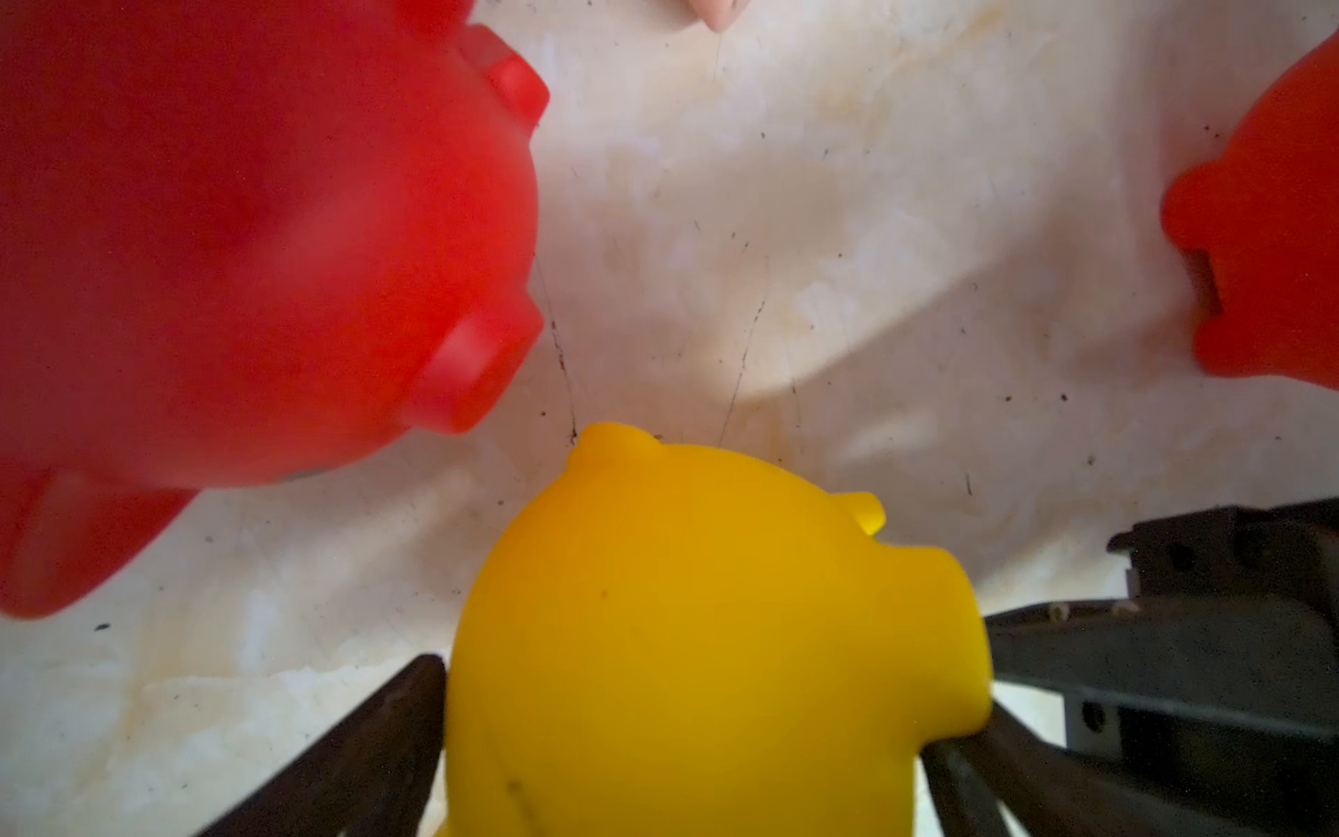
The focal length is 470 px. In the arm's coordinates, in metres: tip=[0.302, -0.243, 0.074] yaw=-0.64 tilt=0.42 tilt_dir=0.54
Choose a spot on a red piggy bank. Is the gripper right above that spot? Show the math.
Red piggy bank: at (267, 172)
Going straight down, the gripper lands at: (643, 557)
Gap right in the picture ~ -0.051 m
Gap up in the picture ~ 0.080 m
Picture right, in the arm's axes = (cos(yaw), sin(yaw)) = (cos(-0.64), sin(-0.64)) = (0.802, -0.597)
Picture up, in the arm's axes = (-sin(yaw), cos(yaw)) = (0.597, 0.802)
Move = gap right * picture right + gap up * picture up = -0.051 * (0.802, -0.597) + 0.080 * (0.597, 0.802) = (0.007, 0.095) m
Goal = tip + move = (0.302, -0.243) + (0.007, 0.095) = (0.309, -0.148) m
Distance to move = sqrt(0.007**2 + 0.095**2) = 0.095 m
Lined up (within 0.02 m)? 0.095 >= 0.02, so no
